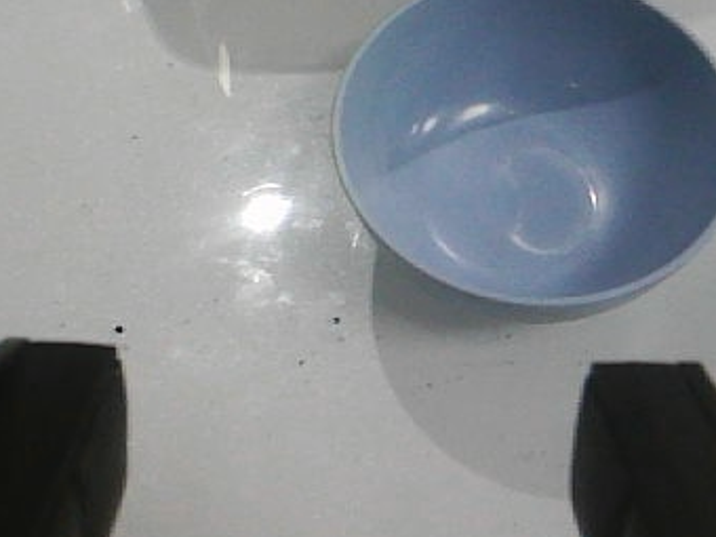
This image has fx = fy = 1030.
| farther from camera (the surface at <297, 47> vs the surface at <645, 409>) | surface at <297, 47> |
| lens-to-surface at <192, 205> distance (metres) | 0.397 |
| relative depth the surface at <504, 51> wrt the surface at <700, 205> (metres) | 0.055 |
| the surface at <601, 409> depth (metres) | 0.104 |
